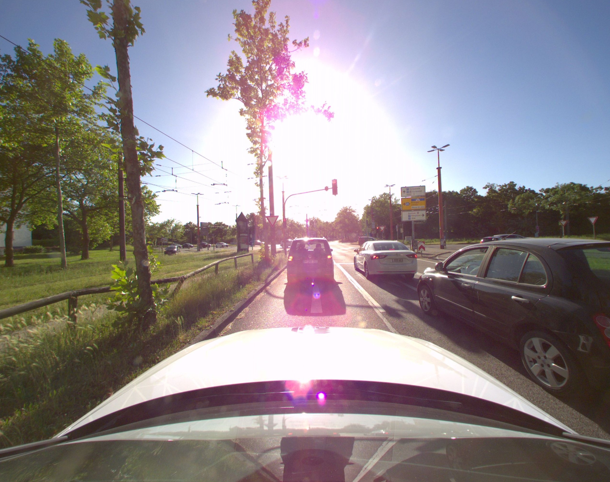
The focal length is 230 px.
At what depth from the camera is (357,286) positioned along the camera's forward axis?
748 cm

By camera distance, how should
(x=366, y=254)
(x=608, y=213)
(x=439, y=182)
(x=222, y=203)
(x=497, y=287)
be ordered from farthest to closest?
1. (x=608, y=213)
2. (x=439, y=182)
3. (x=222, y=203)
4. (x=366, y=254)
5. (x=497, y=287)

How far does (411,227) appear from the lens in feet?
222

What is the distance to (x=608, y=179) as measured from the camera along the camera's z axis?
3066 centimetres

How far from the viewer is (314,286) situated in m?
7.71

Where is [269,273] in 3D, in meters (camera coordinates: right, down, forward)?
(-1.48, 1.36, 9.79)

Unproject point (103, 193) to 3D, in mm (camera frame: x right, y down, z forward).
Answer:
(-22459, -5218, 26088)

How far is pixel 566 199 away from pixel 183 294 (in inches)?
1852

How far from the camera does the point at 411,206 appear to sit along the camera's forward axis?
22.0 meters

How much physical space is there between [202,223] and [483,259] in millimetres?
57680

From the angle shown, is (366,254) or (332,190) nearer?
(366,254)

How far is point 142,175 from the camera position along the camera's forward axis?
150 inches

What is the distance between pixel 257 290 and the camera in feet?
21.3

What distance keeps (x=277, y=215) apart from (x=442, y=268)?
11.5 meters

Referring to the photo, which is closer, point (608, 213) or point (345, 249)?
point (345, 249)

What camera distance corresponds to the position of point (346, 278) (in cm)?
902

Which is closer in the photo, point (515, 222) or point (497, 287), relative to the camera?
point (497, 287)

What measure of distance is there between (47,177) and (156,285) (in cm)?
2813

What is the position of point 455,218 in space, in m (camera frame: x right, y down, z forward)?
(39.95, -5.82, 61.31)

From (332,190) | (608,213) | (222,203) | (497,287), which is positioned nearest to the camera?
(497,287)

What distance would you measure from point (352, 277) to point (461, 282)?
5.64m

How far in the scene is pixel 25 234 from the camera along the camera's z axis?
39.8 meters

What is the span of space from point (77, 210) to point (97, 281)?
26961mm
